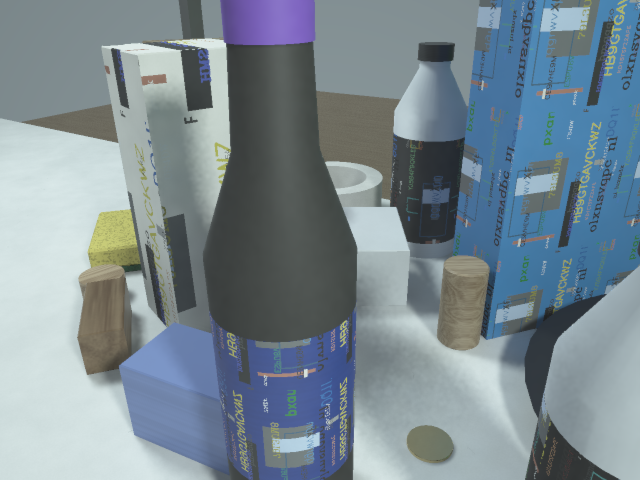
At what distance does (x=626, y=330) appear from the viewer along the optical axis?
0.146 m

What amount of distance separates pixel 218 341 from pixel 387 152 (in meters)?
3.406

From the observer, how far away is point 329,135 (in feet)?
12.953

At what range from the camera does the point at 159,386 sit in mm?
269

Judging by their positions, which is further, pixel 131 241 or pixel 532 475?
pixel 131 241

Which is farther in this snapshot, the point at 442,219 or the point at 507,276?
the point at 442,219

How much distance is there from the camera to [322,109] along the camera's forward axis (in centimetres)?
481.3

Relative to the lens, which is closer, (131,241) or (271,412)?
(271,412)

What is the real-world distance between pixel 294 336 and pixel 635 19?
0.279m

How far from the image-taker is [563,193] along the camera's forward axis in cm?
34.3

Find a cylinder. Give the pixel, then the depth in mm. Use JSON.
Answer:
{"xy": [462, 302], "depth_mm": 349}

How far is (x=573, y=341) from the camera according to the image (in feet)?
0.536

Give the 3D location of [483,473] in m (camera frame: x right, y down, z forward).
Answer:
(0.085, 0.122, 0.274)

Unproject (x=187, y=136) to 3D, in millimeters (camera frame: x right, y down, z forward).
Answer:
(-82, -64, 323)

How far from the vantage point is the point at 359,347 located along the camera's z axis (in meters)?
0.372

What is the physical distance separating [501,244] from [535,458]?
0.599 ft

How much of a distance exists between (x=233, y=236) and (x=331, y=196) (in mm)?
37

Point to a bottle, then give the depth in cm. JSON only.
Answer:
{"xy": [429, 153], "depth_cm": 45.0}

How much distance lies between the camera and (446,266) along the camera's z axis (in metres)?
0.352
